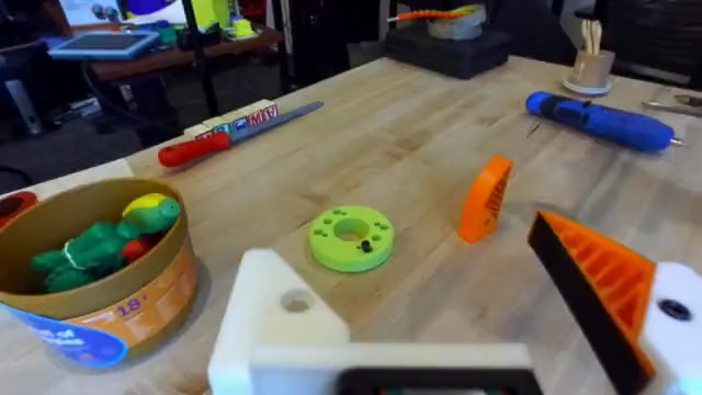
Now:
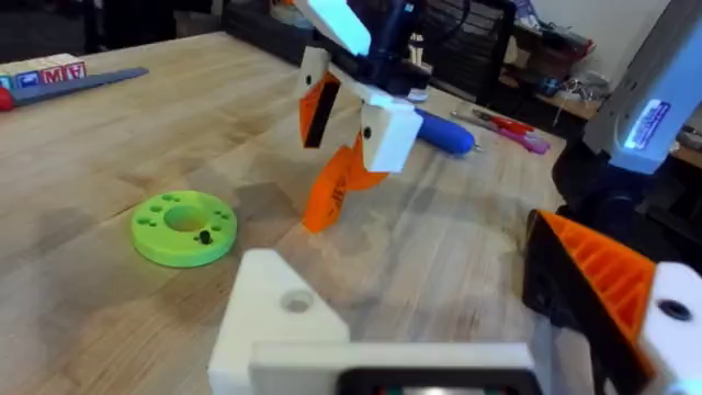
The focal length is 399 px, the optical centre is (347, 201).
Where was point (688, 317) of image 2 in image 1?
on the gripper
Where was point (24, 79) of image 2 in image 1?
[238, 124]
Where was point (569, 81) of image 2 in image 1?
out of view
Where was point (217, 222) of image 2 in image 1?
[377, 232]
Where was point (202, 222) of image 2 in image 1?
[364, 232]
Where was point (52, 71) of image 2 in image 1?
[255, 115]
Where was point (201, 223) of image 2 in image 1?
[363, 233]
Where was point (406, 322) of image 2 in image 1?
[573, 340]
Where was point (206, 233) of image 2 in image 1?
[367, 242]
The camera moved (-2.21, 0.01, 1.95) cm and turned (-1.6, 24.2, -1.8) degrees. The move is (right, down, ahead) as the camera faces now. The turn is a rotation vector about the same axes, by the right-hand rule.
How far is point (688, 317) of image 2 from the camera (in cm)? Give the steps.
Match in image 1: it moves with the camera, so can't triangulate
Depth ≈ 10.6 cm
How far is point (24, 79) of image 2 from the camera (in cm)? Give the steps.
Match in image 1: (238, 124)
Lens distortion: small
With the camera's turn undone = (238, 124) rotated by (1.6, -24.2, 1.8) degrees = (20, 84)
Disparity in y = 84 - 79 = 5 px, too small to triangulate
Depth ≈ 47.7 cm
